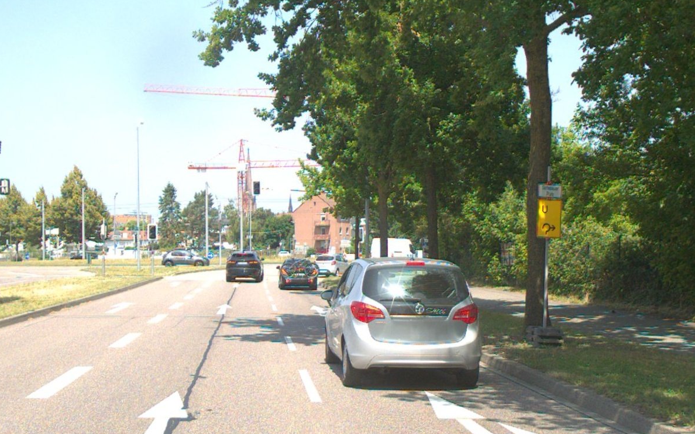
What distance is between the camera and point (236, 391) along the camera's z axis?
11045 mm

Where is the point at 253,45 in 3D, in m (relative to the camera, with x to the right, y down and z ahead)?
(-1.99, -3.47, 20.17)

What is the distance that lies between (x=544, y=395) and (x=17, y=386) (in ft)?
20.6

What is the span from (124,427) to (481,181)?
17892mm

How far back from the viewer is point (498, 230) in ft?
125

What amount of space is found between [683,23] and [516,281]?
24982 mm

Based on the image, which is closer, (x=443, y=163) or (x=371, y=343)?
(x=371, y=343)

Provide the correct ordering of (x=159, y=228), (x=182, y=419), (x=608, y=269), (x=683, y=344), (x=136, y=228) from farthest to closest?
(x=136, y=228) → (x=159, y=228) → (x=608, y=269) → (x=683, y=344) → (x=182, y=419)

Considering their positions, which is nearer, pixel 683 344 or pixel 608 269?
pixel 683 344

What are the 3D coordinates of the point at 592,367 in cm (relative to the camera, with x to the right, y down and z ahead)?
(326, 191, 1258)

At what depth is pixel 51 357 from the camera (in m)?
14.4

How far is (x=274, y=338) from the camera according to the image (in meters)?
18.7

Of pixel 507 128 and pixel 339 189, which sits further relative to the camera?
pixel 339 189

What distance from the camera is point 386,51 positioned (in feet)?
78.7

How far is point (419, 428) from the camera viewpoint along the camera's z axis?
8.86m

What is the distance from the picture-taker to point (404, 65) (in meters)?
25.4

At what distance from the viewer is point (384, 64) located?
69.5 ft

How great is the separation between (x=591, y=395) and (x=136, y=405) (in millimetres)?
4962

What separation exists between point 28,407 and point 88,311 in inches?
661

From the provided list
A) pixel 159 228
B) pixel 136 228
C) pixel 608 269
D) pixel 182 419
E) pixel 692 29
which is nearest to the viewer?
pixel 182 419

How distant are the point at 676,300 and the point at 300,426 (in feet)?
54.6

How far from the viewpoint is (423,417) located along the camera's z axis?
379 inches

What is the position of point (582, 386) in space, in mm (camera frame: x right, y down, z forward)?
(2707, 1869, 10868)
